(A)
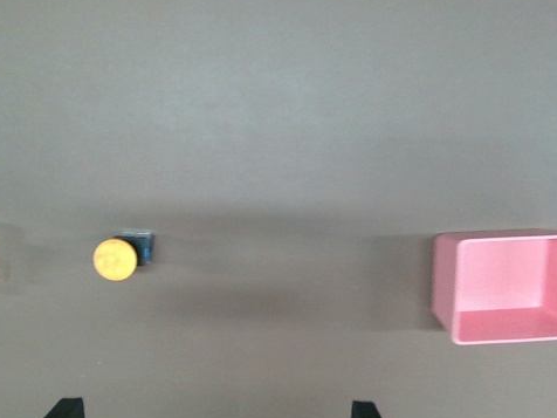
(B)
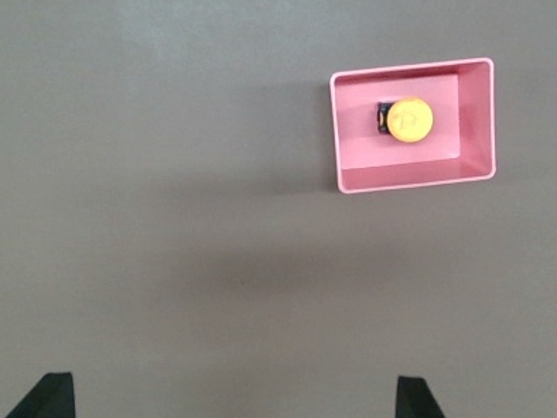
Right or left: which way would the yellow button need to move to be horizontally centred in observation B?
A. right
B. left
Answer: B.
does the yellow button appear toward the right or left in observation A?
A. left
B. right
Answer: A.
